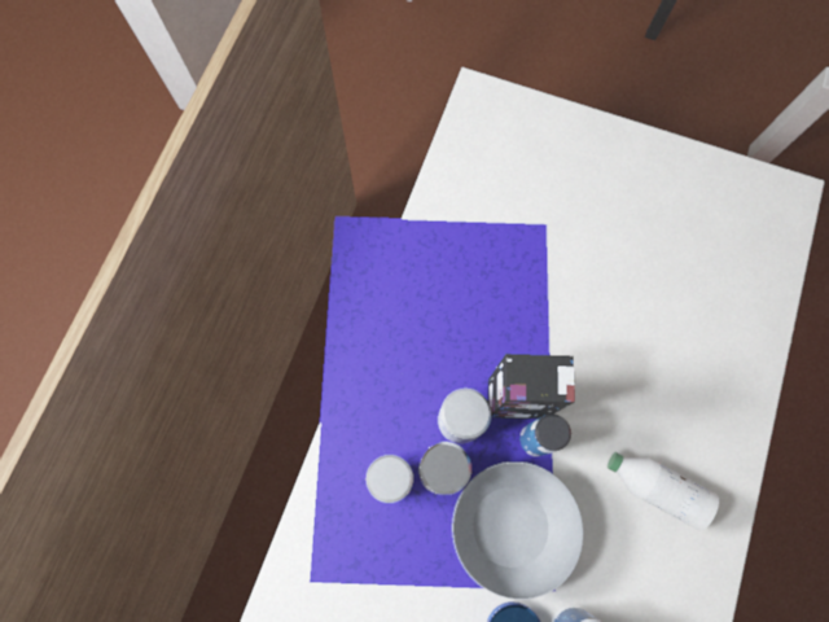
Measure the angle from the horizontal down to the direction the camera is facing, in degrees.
About 74 deg.

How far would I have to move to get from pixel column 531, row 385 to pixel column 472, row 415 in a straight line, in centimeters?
About 12.6 cm.

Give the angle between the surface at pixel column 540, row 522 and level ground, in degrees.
About 1 deg.

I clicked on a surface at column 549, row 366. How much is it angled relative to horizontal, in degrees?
About 0 deg.

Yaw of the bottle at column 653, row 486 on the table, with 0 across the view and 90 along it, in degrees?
About 29 deg.

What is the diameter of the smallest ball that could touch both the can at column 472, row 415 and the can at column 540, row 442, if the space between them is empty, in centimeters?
About 6.2 cm.

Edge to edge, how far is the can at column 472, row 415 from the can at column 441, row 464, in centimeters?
About 1.1 cm.

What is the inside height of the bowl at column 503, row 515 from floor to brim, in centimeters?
About 6.5 cm.

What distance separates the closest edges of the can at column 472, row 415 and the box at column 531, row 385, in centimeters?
About 0.7 cm.

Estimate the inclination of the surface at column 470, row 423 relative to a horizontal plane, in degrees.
About 0 deg.

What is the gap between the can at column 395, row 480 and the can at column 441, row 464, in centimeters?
About 1.2 cm.

